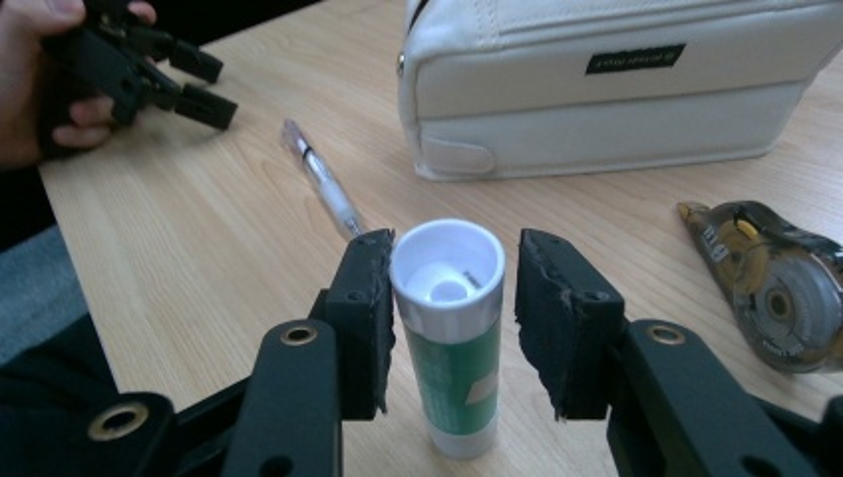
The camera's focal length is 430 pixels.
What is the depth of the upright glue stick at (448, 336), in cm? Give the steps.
True size ≈ 2.0 cm
Edge pixels: (406, 334), (497, 339)
Apparent size = √((497 − 406)² + (339 − 334)²) = 91 px
Depth = focal length × true size ÷ apparent size = 430 × 2.0 ÷ 91 = 9.5 cm
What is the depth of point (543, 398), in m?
0.165
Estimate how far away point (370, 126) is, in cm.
31.6
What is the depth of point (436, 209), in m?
0.246
